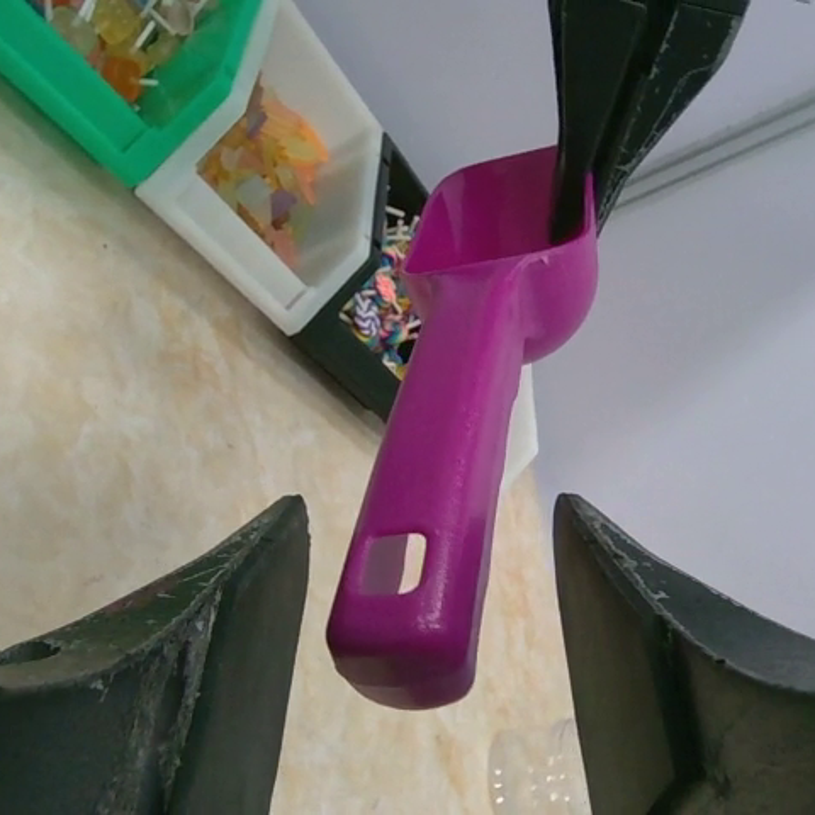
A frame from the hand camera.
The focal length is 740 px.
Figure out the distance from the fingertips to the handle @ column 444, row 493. 2.2 cm
